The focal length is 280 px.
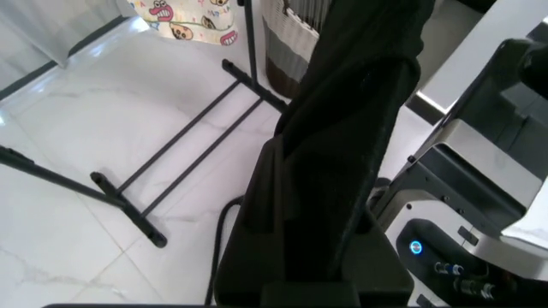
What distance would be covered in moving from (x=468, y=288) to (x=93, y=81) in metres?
1.431

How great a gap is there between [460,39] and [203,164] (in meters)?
1.362

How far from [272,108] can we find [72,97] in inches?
33.86

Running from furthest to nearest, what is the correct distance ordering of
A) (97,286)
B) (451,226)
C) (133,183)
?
1. (133,183)
2. (97,286)
3. (451,226)

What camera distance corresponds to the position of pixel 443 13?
1414 mm

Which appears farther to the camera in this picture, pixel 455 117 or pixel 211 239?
pixel 211 239

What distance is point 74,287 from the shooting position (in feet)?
2.930

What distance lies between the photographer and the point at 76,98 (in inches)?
46.02

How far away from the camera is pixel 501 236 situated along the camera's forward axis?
1.249 ft

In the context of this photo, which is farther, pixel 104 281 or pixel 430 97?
pixel 430 97

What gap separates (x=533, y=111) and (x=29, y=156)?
1487 millimetres

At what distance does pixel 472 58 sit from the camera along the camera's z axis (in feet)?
3.082

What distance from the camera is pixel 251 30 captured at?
3.010 ft

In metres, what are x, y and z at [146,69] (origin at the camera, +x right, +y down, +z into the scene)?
(-0.570, -0.388, 1.242)

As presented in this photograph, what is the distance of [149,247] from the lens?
0.953m

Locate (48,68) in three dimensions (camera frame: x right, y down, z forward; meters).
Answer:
(-0.988, -0.386, 1.200)

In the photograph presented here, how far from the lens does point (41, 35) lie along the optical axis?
1.110 m

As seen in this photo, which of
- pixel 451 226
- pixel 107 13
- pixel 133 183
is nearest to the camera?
pixel 451 226

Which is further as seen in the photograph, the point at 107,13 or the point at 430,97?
the point at 107,13

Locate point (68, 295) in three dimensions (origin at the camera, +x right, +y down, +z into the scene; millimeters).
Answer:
(-663, 453, 884)

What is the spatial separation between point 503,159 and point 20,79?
1.626 metres

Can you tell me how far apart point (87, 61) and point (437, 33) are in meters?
1.670

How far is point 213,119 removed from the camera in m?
1.160
